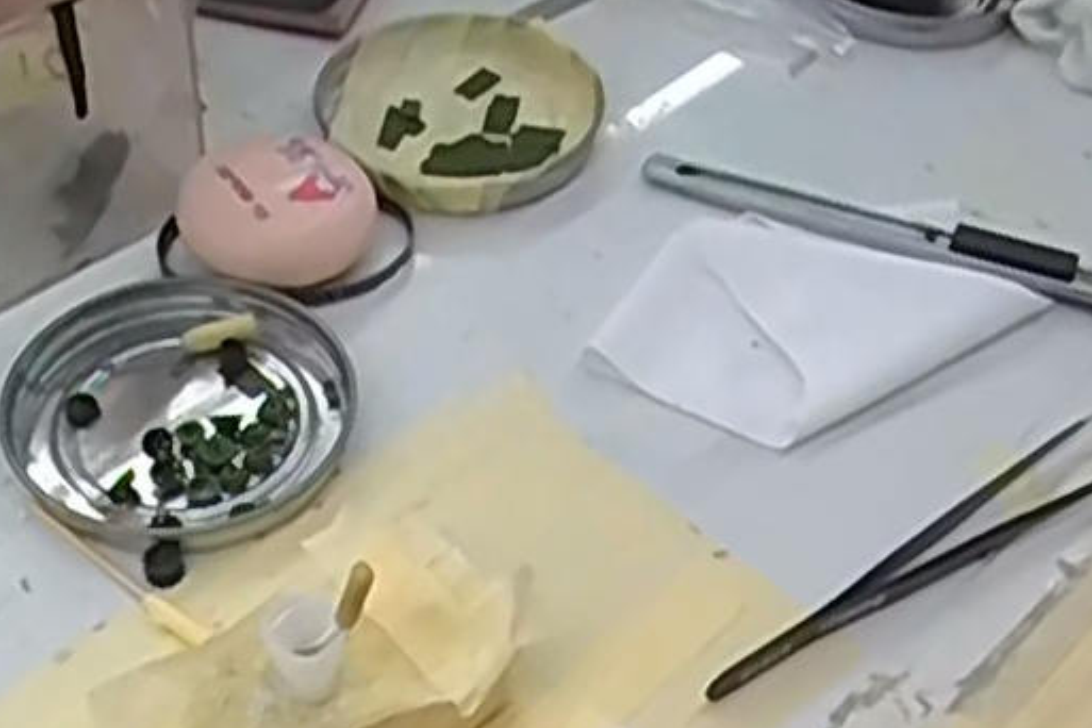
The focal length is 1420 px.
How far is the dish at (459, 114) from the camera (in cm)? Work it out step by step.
Endpoints: (314, 113), (604, 113)
True size ≈ 8.2 cm
Size in pixels = 604 − 314 = 290 px
Depth = focal length × true size / size in pixels = 1420 × 8.2 / 290 = 40.2 cm
